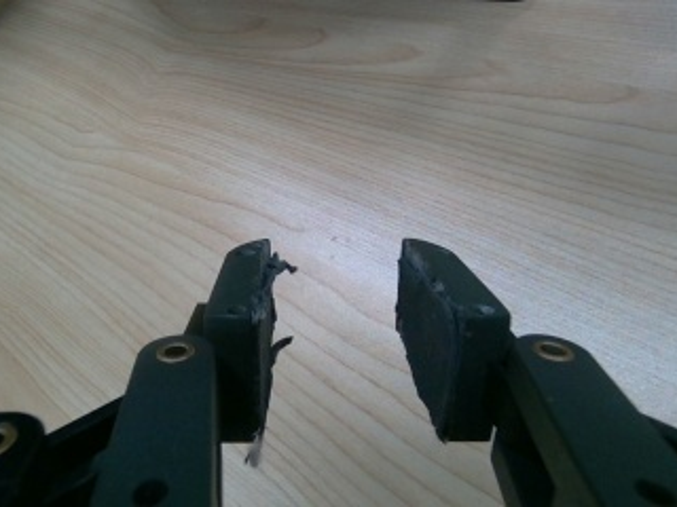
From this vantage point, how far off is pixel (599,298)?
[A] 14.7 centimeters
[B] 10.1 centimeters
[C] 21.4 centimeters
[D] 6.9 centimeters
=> A
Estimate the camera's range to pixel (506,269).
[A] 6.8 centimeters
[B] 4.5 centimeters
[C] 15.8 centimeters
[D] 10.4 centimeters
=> C
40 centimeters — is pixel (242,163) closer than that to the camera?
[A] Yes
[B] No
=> A
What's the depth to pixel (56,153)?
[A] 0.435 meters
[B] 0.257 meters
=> B
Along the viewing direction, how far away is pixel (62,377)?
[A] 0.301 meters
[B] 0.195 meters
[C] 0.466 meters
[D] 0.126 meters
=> B
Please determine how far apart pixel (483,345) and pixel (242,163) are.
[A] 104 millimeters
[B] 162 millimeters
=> B
